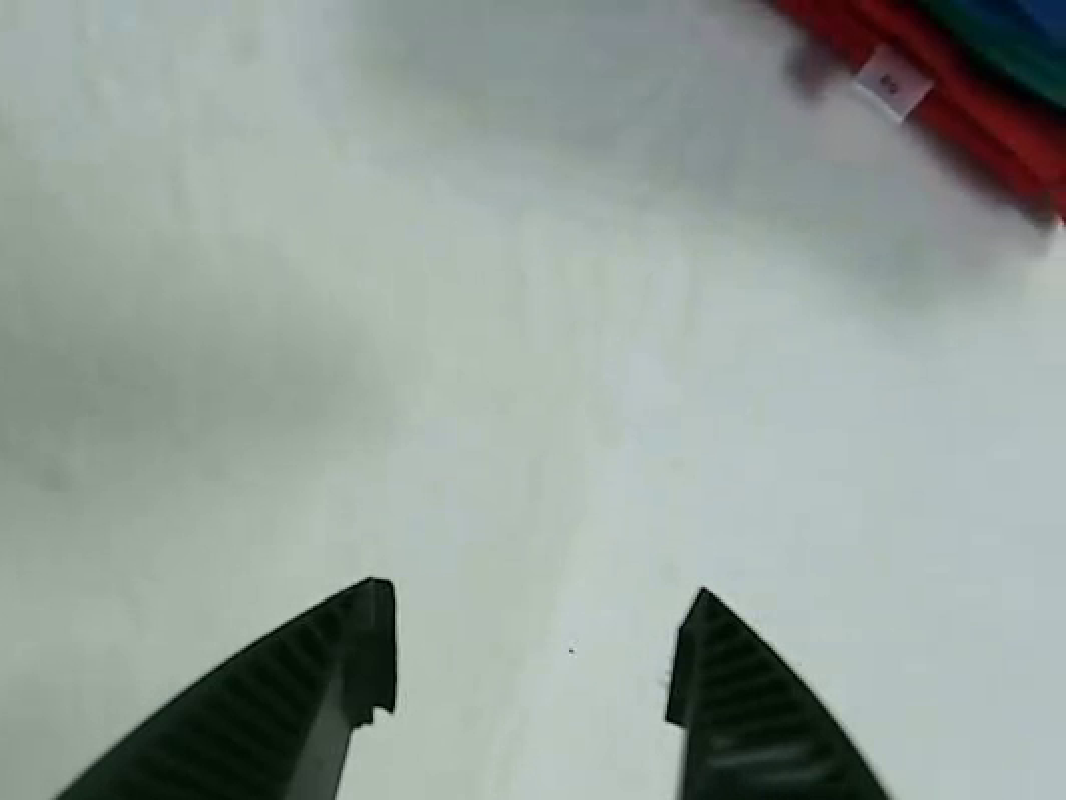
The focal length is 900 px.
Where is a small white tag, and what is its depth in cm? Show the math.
Position in the image: (890, 85)
Edges: (863, 63), (917, 105)
Size in the image = sqrt((917 - 863)^2 + (105 - 63)^2) = 68 px
Actual size ≈ 1.5 cm
Distance = focal length * actual size / size in the image = 900 * 1.5 / 68 = 19.9 cm
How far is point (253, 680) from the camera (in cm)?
10.9
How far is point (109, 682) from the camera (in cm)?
17.5
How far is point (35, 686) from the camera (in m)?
0.172
